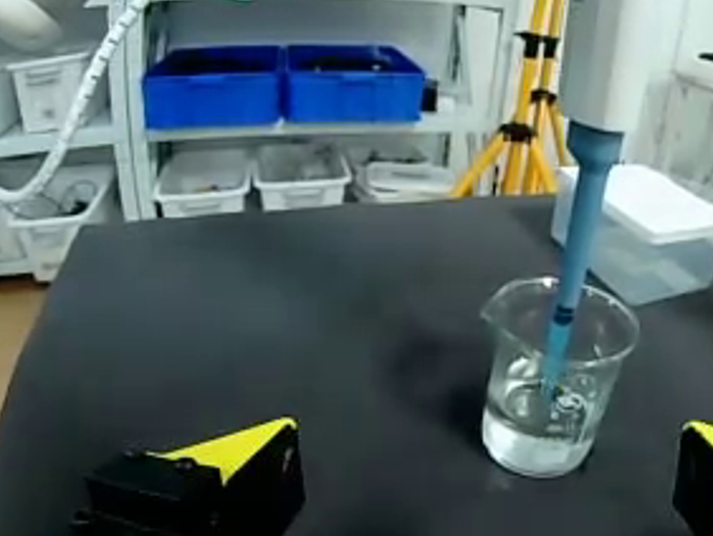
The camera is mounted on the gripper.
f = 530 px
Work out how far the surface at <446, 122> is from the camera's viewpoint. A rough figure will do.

It's about 165 centimetres away.

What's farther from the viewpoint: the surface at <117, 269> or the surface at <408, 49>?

My answer is the surface at <408, 49>.

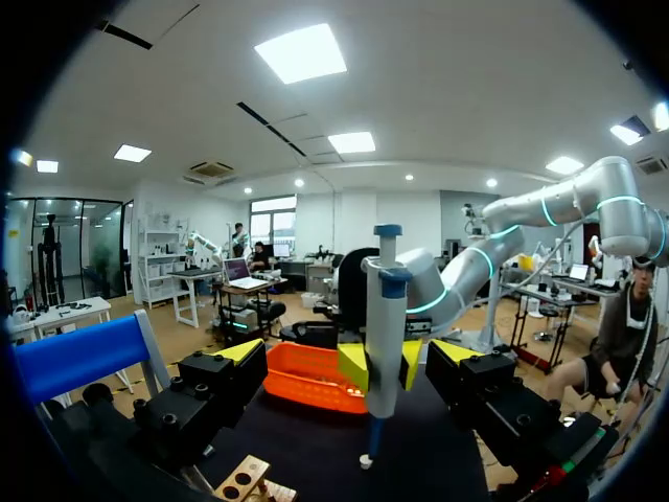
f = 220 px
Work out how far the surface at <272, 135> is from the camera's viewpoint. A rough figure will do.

It's about 253 centimetres away.

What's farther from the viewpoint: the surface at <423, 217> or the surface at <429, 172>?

My answer is the surface at <423, 217>.

